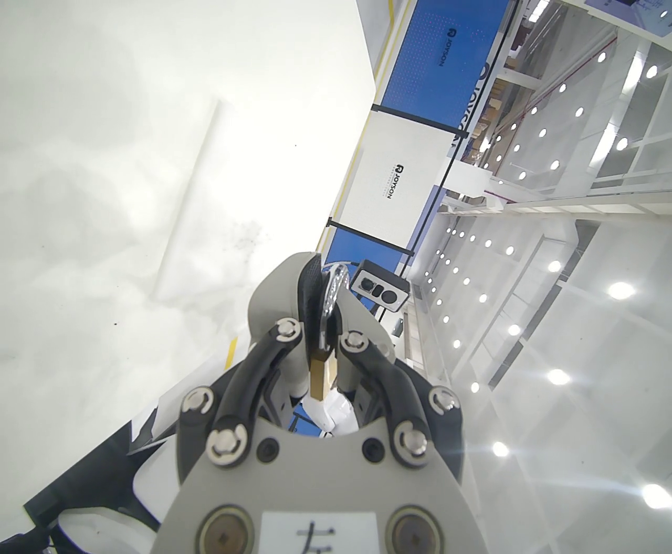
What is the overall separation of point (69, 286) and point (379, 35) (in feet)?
10.127

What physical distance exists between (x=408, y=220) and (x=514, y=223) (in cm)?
407.9

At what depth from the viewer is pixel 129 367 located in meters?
0.257

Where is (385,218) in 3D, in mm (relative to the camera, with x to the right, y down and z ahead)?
(695, -696, 2985)

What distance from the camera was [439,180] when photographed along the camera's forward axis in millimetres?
2736

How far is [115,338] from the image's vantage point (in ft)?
0.730

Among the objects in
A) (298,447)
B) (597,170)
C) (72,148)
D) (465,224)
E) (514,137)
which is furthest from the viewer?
(465,224)

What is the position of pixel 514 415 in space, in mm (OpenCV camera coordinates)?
(3088, 2274, 3935)

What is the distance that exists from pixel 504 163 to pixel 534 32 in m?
2.529

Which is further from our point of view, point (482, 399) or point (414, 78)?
point (482, 399)

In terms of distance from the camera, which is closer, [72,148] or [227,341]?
[72,148]

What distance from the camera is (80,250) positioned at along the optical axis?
0.162 metres

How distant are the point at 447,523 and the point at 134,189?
24.2 centimetres

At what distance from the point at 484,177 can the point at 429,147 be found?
112.99 inches

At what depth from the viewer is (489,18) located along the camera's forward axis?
2.224 metres

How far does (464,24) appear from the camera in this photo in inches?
90.10

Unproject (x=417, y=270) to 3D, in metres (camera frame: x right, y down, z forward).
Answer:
(2.599, -0.188, 7.164)

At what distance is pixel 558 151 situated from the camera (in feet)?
13.580

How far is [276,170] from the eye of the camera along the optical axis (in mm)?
355

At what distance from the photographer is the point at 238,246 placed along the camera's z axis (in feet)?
1.135

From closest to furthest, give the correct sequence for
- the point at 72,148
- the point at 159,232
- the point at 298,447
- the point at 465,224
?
the point at 298,447, the point at 72,148, the point at 159,232, the point at 465,224

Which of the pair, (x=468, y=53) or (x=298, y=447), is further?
(x=468, y=53)

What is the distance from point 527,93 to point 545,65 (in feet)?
1.877
